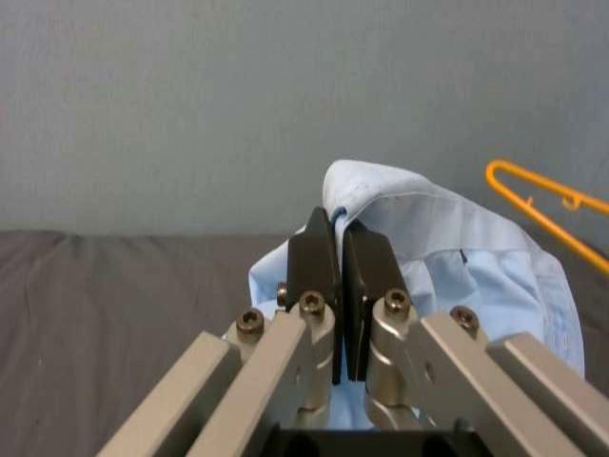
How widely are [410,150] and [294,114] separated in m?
0.205

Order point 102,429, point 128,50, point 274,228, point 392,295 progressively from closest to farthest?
point 392,295
point 102,429
point 128,50
point 274,228

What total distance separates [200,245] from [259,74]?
21.1cm

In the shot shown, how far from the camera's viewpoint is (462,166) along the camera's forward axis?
1.790 ft

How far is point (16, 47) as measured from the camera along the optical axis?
0.394 meters

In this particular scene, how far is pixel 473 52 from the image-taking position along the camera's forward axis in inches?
17.41

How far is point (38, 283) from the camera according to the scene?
1.267 ft

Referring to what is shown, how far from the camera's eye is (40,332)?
342mm

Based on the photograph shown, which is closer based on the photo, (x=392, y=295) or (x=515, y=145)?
(x=392, y=295)

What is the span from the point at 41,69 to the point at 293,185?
37.1cm

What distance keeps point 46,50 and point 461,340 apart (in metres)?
0.537

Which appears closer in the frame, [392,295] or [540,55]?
[392,295]

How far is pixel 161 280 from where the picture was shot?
1.345 feet

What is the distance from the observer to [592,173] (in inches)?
21.96

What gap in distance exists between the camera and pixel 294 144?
1.616ft

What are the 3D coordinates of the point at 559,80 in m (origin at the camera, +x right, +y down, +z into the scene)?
(0.400, -0.175, 0.475)

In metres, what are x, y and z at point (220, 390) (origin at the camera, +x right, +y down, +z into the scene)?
(-0.019, 0.028, 0.072)

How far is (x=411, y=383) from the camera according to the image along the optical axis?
8.6cm

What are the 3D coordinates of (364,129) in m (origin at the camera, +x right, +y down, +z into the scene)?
(0.100, -0.122, 0.492)

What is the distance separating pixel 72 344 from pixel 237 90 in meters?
0.317

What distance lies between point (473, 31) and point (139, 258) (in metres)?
0.527

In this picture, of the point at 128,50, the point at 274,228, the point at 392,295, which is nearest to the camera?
the point at 392,295
